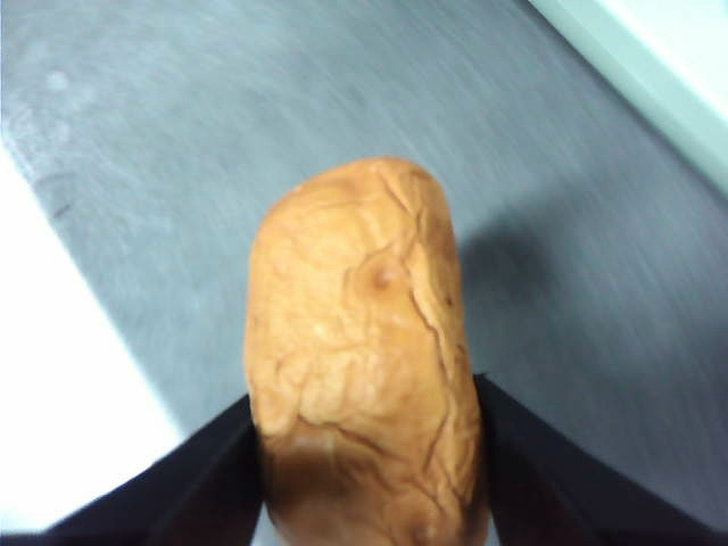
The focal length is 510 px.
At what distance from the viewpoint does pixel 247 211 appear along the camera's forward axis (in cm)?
21.6

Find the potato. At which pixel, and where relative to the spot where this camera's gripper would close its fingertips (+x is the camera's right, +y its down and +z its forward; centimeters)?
[364, 354], offset (-0.3, -1.5, -3.2)

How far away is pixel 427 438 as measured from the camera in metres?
0.09

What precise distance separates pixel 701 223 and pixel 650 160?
28 mm

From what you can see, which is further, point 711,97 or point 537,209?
point 537,209

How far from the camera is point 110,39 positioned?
0.805 ft

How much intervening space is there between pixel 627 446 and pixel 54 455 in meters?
0.22

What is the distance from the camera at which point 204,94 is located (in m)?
0.23

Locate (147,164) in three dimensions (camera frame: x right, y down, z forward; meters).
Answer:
(-0.101, -0.048, 0.230)

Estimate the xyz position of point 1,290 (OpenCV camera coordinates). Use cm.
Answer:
(-16.8, 0.9, 23.3)

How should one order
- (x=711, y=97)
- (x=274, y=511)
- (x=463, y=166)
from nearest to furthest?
1. (x=274, y=511)
2. (x=711, y=97)
3. (x=463, y=166)

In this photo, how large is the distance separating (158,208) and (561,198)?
0.17 meters

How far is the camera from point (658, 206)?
0.609ft

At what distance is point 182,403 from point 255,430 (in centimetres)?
12.5

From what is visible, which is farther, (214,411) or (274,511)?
(214,411)

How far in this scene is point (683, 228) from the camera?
7.20 inches

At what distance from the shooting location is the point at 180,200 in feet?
0.73

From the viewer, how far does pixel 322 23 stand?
8.87 inches
